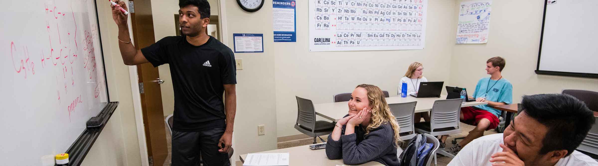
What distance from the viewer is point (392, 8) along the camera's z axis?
171 inches

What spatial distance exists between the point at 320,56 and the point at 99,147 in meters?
3.07

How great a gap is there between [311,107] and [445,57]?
11.3 ft

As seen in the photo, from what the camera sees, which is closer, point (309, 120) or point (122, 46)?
point (122, 46)

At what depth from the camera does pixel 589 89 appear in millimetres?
3422

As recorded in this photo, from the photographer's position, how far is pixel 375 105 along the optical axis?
1.69m

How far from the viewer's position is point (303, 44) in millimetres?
3875

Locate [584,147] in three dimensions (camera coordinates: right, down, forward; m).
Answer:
(2.55, 0.58, 2.39)

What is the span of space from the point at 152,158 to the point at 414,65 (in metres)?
3.49

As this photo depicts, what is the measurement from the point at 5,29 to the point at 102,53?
112 centimetres

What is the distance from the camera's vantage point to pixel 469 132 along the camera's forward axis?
11.3ft

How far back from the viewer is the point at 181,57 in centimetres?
158

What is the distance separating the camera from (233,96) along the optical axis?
1.71 metres

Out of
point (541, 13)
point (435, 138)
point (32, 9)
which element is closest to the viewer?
point (32, 9)

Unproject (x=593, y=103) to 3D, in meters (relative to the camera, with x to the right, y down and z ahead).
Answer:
(3.12, 0.22, 2.84)

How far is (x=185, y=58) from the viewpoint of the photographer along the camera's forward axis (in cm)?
157

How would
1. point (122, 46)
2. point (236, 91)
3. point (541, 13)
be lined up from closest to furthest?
point (122, 46)
point (236, 91)
point (541, 13)

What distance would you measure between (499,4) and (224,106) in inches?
185

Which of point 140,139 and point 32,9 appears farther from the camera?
point 140,139

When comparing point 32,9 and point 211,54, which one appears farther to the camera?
point 211,54

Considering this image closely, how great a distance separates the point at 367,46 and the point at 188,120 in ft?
10.9

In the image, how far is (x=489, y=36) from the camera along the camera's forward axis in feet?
14.7

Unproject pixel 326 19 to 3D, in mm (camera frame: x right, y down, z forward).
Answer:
(398, -941, 3943)
